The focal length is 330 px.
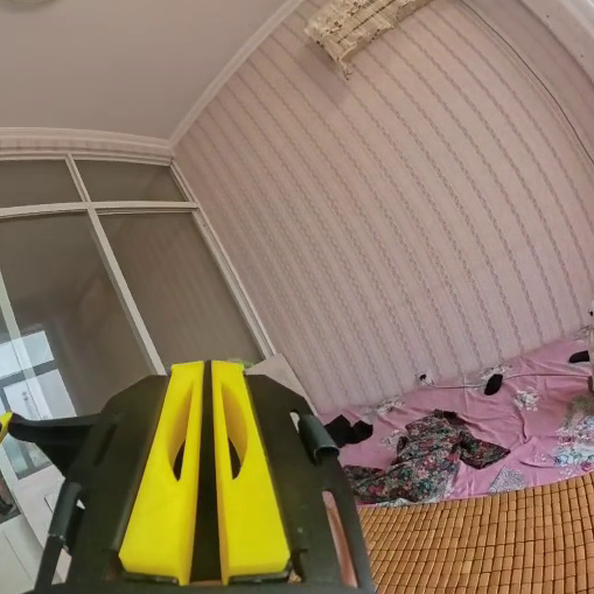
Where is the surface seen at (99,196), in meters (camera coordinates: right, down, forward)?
(-1.219, -0.708, 1.827)

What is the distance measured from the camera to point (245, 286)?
8.054 ft

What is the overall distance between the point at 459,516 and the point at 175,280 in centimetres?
201.5

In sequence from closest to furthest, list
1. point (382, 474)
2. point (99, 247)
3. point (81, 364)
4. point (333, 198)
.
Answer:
point (382, 474) < point (81, 364) < point (99, 247) < point (333, 198)

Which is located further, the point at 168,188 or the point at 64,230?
the point at 168,188

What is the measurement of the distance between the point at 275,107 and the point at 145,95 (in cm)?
86.1

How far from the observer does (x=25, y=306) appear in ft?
4.083

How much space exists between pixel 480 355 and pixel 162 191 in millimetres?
2397

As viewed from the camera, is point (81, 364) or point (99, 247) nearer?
point (81, 364)

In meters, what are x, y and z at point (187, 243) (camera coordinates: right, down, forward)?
(-0.787, -0.414, 2.321)

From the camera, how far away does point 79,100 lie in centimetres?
152.3

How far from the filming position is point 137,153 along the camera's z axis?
215.5cm

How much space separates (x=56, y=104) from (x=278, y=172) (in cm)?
145.5

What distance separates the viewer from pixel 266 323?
2441mm

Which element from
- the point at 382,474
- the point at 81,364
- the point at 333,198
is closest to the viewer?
the point at 382,474

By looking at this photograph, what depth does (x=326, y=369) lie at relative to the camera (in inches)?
89.77

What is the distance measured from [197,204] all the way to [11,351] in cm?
174.7

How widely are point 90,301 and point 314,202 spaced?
4.881ft

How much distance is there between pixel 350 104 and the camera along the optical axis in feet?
6.175

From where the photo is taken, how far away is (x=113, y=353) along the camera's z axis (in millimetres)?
1568

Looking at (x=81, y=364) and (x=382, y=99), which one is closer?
(x=81, y=364)

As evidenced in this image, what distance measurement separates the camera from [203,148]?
2.366m

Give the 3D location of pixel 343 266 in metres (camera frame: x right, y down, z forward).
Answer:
(0.297, -0.193, 2.110)
